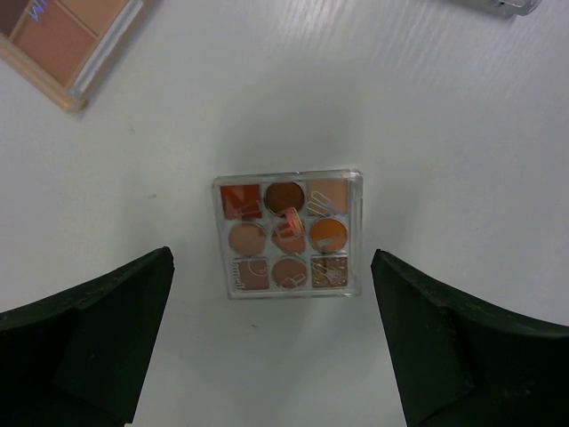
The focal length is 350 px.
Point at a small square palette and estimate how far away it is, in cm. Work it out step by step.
Position in the image: (289, 227)
Endpoints: (220, 236), (361, 232)
Apparent span = √((361 − 220)² + (236 − 232)²) = 141 px
Actual span ≈ 7.3 cm
Depth = focal length × actual span / apparent span = 350 × 7.3 / 141 = 18.1 cm
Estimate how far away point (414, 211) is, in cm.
17.3
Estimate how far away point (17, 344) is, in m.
0.065
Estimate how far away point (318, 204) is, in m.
0.171
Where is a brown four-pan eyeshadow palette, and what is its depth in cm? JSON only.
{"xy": [62, 44], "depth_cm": 14.5}
